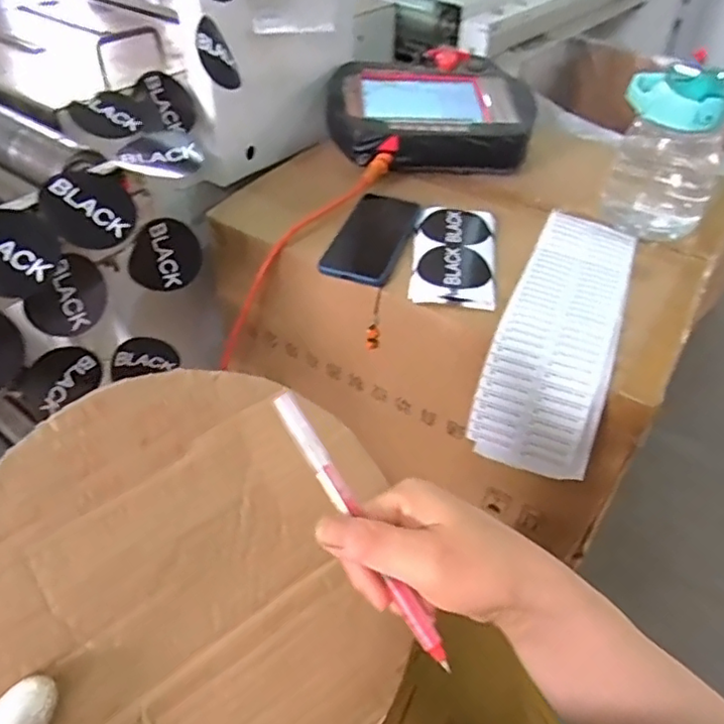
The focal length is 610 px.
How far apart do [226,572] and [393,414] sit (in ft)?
1.417

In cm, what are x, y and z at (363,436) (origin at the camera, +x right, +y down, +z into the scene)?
(0.2, 9.8, 80.3)

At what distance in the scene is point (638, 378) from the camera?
21.66 inches

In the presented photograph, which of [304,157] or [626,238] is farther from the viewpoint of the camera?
[304,157]

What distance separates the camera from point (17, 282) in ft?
1.566

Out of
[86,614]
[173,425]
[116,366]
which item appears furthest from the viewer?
[116,366]

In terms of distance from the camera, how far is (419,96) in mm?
862

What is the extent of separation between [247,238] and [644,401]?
0.467 meters

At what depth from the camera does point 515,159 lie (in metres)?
0.816

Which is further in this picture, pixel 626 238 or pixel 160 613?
pixel 626 238

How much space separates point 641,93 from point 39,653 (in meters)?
0.740

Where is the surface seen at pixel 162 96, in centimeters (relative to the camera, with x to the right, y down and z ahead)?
(-23.4, -31.2, 71.5)

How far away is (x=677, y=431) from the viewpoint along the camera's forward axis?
1282 millimetres

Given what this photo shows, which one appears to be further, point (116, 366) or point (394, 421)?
point (394, 421)

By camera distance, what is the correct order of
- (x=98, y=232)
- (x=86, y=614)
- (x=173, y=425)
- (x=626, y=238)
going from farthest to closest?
(x=626, y=238), (x=98, y=232), (x=173, y=425), (x=86, y=614)

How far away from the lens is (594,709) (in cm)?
32.1

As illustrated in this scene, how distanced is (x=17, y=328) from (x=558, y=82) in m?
1.456

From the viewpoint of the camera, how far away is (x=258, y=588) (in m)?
0.334

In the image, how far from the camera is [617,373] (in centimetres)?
56.5

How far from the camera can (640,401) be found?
548mm

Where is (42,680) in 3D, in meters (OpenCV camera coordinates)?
(-0.144, 0.143, 0.274)

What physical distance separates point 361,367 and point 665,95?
44.2 cm

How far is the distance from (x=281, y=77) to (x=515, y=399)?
50.6cm
